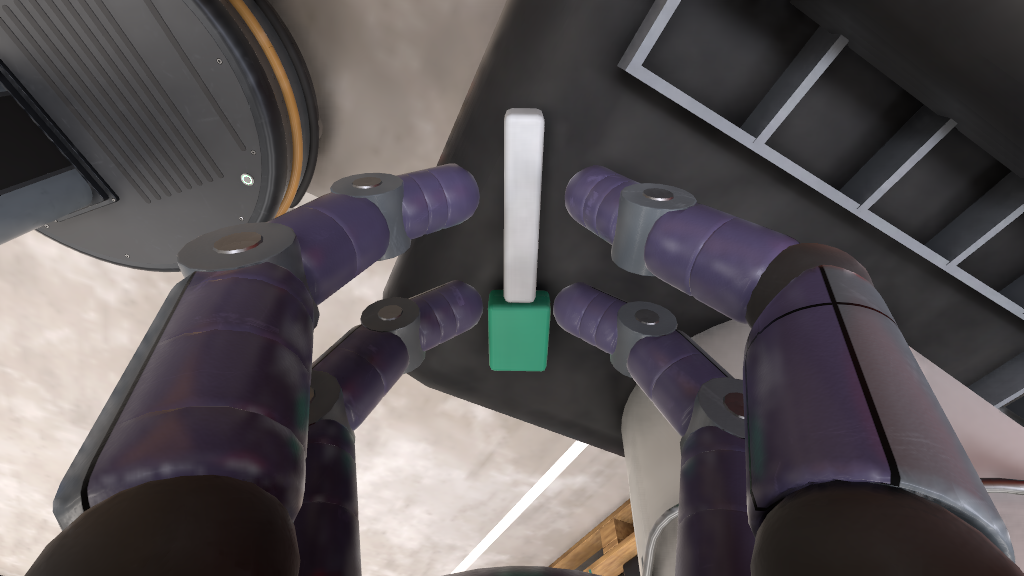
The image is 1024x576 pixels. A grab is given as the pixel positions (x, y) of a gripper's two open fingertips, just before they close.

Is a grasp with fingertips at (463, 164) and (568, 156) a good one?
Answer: No

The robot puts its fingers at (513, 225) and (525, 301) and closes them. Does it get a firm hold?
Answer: No

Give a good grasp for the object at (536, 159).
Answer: [[484, 251], [559, 252]]

